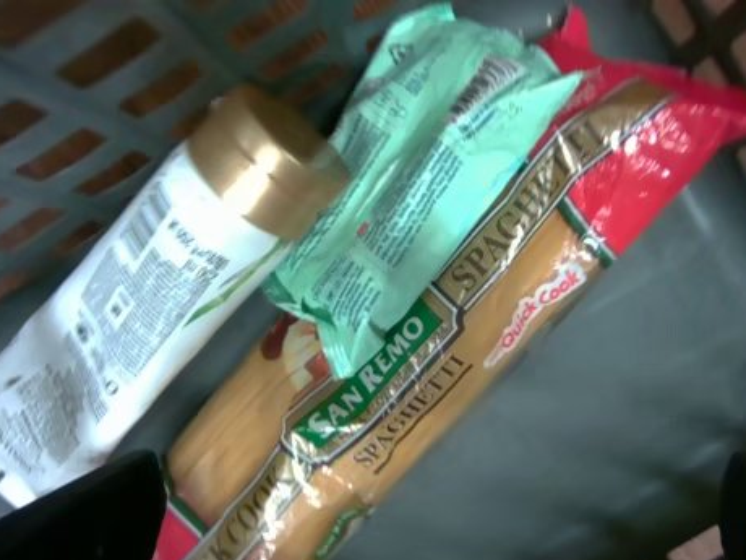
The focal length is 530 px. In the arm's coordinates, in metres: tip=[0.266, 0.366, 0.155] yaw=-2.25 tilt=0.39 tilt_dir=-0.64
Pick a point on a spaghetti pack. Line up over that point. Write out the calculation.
Spaghetti pack: pixel (401, 374)
Spot straight below the gripper: (433, 374)
Offset right in the picture ≈ -0.011 m
Offset up in the picture ≈ 0.000 m
Picture right, in the arm's axes = (cos(yaw), sin(yaw)) = (cos(-2.25), sin(-2.25)) = (-0.628, -0.778)
Picture up, in the arm's axes = (-sin(yaw), cos(yaw)) = (0.778, -0.628)
Move = offset right × picture right + offset up × picture up = -0.011 × (-0.628, -0.778) + 0.000 × (0.778, -0.628) = (0.007, 0.009) m
Target = tip + move = (0.266, 0.366) + (0.007, 0.009) = (0.273, 0.375) m
Length of the move = √(0.007² + 0.009²) = 0.011 m
Lined up before the move (within 0.02 m)? 0.011 < 0.02, so yes
